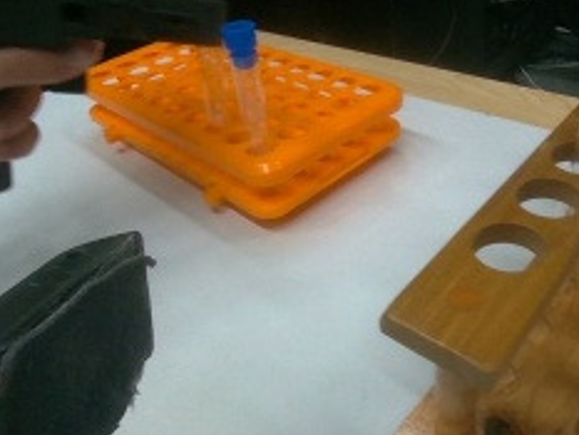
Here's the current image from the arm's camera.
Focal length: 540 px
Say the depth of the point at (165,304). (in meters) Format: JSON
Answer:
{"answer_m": 0.292}
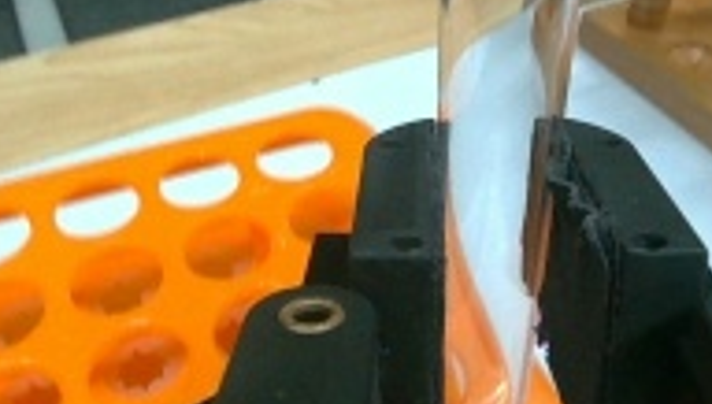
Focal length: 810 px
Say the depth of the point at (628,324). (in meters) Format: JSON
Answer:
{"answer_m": 0.074}
